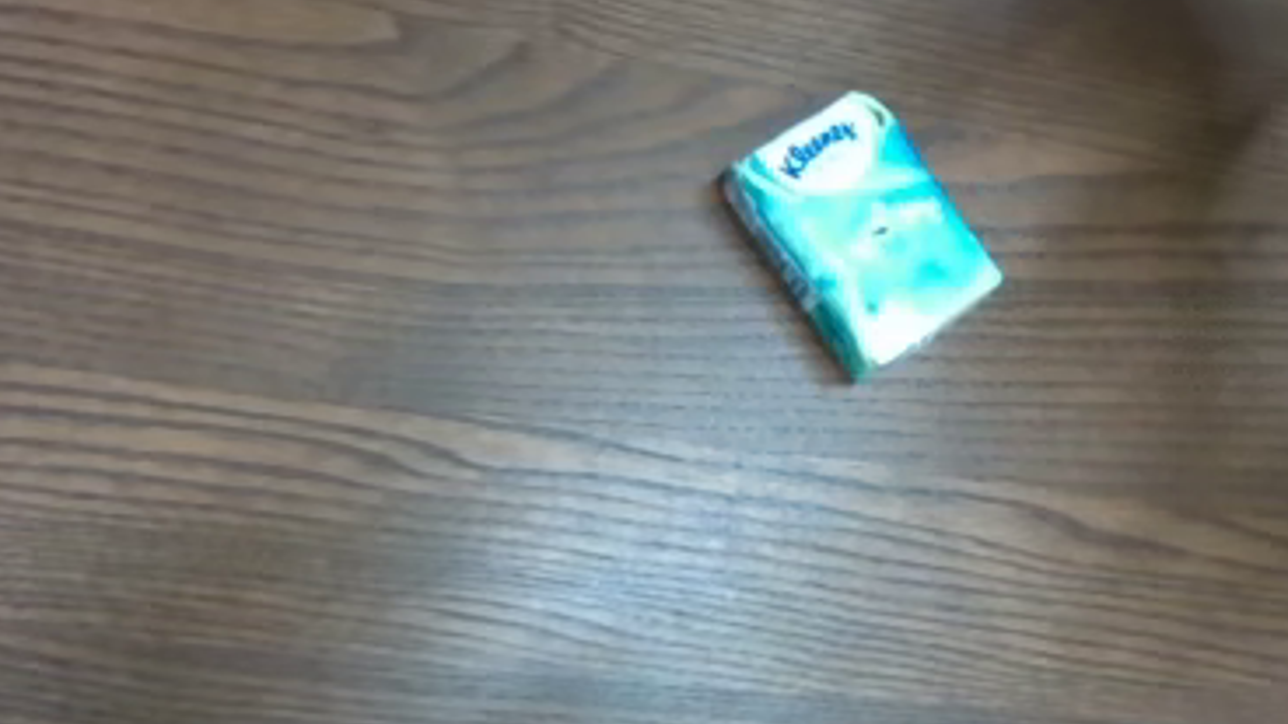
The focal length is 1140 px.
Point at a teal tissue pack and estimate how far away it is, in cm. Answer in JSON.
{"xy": [876, 257], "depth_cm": 33.7}
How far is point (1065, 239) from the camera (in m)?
0.38
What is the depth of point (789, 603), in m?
0.35
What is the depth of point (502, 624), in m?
0.33
